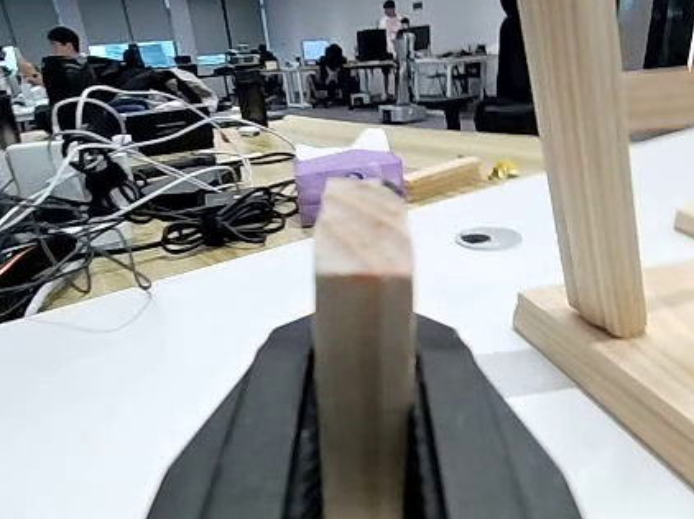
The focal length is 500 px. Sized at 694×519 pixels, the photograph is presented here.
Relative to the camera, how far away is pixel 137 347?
354mm

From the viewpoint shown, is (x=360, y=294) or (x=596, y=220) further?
(x=596, y=220)

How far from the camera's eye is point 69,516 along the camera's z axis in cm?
21.2

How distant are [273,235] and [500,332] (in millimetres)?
335

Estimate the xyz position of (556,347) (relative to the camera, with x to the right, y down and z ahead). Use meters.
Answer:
(0.121, 0.050, 0.277)

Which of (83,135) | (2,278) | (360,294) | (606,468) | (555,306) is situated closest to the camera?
(360,294)

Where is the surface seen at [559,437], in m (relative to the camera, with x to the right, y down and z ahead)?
(0.101, 0.084, 0.224)

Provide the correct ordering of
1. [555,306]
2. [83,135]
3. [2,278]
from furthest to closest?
[83,135]
[2,278]
[555,306]

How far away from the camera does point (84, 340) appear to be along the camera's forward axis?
37.1 centimetres

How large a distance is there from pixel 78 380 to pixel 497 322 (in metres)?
0.278

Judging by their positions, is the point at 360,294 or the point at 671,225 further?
the point at 671,225

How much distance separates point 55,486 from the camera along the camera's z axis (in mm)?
232

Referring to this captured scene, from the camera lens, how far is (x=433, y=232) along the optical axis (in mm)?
530

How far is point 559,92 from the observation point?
21.9cm

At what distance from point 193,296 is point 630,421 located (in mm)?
340

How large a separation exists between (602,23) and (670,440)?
17.1cm

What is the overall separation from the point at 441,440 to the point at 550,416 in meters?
0.209

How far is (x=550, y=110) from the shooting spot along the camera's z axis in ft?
0.749

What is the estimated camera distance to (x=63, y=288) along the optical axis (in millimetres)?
483

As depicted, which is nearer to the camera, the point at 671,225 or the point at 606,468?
the point at 606,468

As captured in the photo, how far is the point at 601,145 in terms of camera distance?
21.0cm

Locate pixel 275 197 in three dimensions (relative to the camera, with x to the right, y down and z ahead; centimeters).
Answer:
(-9.6, -8.1, 68.8)

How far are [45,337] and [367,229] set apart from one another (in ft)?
1.299
